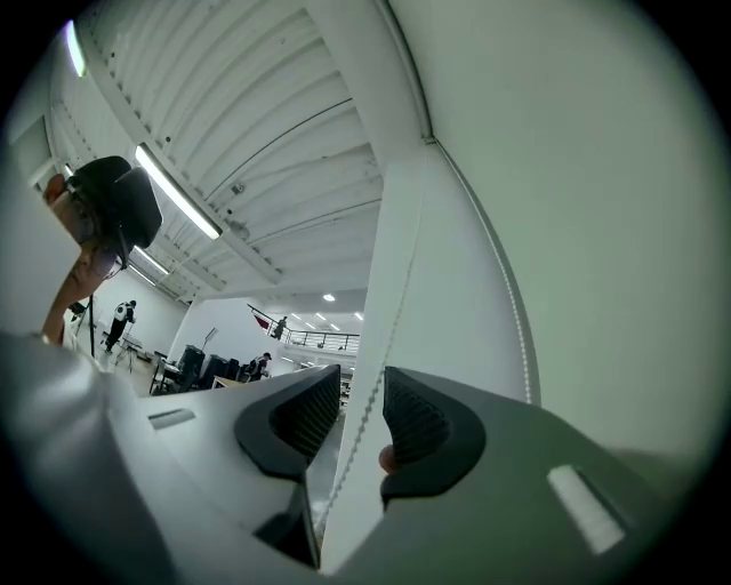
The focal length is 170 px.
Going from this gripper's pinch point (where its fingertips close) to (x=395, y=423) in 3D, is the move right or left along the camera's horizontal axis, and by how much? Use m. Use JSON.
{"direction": "right", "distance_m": 0.025}

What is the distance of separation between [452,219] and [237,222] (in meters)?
1.488

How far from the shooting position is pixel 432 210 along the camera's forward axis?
0.329 meters

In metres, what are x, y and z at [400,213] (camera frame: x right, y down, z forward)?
(0.080, -0.165, 0.368)

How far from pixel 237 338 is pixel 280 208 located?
13.749 ft

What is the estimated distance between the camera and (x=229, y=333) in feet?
12.101

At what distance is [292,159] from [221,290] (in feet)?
10.188

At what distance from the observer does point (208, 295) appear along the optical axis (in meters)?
2.970

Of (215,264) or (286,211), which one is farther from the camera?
(215,264)

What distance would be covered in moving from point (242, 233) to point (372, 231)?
43.81 inches

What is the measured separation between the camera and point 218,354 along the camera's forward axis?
3398 millimetres

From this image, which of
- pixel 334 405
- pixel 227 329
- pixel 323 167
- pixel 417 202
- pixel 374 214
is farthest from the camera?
pixel 227 329

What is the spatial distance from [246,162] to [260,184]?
216mm

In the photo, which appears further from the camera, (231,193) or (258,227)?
(258,227)

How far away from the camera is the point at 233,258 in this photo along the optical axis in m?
2.131

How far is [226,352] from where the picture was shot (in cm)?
357.6

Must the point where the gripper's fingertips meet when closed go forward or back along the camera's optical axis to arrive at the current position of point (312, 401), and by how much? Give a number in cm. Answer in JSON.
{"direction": "back", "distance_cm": 3.6}

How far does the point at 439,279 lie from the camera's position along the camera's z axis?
23.9 centimetres

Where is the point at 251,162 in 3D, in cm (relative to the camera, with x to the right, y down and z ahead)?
(-86.8, -94.6, 100.8)

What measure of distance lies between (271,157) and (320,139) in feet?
1.345

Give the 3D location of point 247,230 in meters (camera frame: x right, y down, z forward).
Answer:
(-0.945, -0.448, 1.189)

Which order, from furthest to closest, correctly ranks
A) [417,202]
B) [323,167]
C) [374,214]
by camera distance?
[374,214] > [323,167] > [417,202]

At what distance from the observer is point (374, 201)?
122.6 cm

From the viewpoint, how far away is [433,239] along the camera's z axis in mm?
285

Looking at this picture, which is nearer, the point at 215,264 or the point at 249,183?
the point at 249,183

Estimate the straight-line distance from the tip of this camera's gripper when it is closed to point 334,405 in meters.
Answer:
0.027

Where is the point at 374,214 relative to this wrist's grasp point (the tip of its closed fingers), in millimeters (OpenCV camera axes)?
(79, -632, 1218)
